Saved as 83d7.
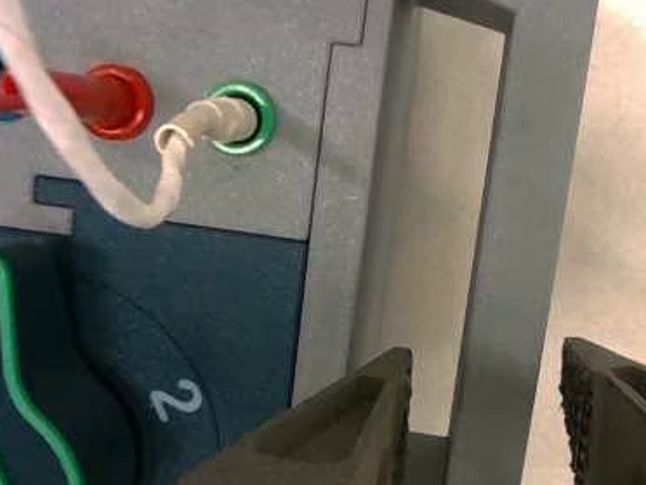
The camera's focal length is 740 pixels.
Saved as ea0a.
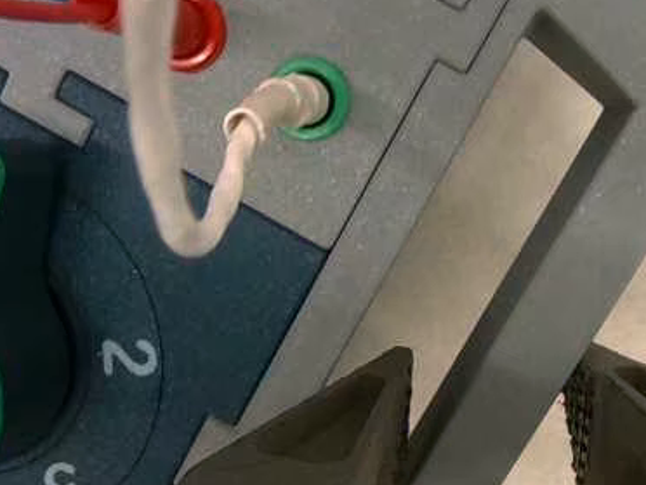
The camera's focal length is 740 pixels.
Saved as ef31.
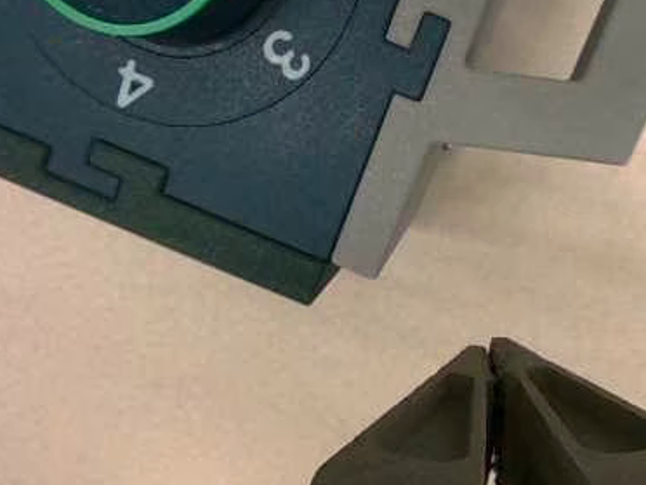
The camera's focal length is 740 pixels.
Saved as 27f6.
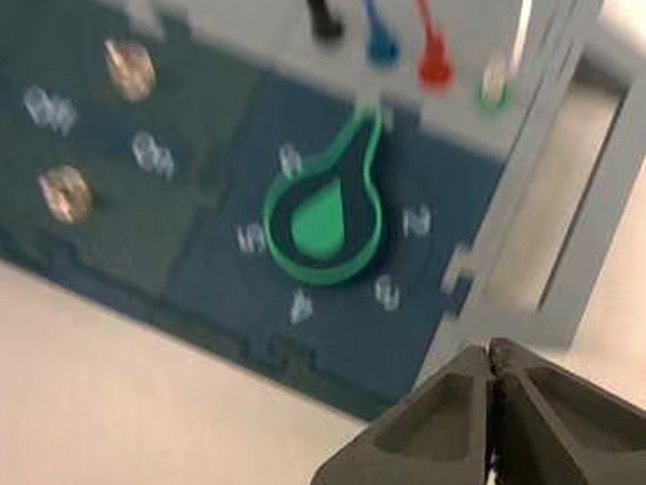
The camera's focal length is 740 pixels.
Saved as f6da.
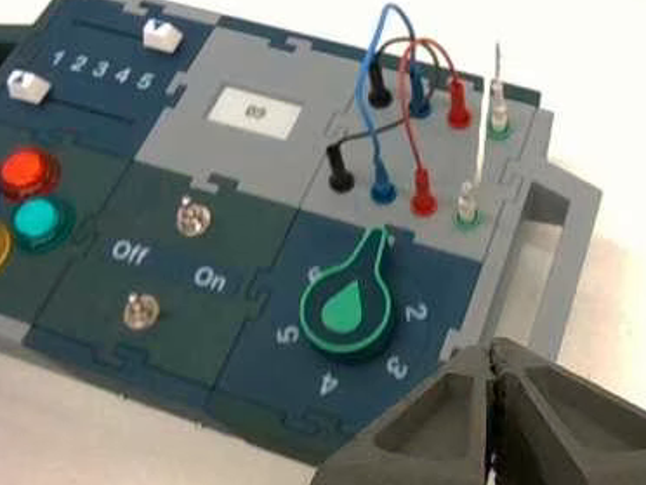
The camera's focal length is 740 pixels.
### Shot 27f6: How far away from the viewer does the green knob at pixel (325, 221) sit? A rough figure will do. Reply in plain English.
The depth at the green knob at pixel (325, 221) is 26 centimetres.

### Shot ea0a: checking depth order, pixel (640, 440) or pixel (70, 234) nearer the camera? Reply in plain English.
Of pixel (640, 440) and pixel (70, 234), nearest the camera position is pixel (640, 440).

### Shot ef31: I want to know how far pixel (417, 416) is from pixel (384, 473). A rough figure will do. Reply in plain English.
distance from pixel (417, 416) to pixel (384, 473) is roughly 2 centimetres

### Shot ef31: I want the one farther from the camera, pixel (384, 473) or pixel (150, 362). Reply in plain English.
Given pixel (384, 473) and pixel (150, 362), the farther one from the lens is pixel (150, 362).

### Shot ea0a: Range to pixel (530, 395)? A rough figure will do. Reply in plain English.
The camera sees pixel (530, 395) at a depth of 12 centimetres.

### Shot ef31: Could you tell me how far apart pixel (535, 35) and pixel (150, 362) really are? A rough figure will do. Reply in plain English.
From pixel (535, 35) to pixel (150, 362) it is 17 centimetres.

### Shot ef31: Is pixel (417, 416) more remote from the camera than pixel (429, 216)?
Nope

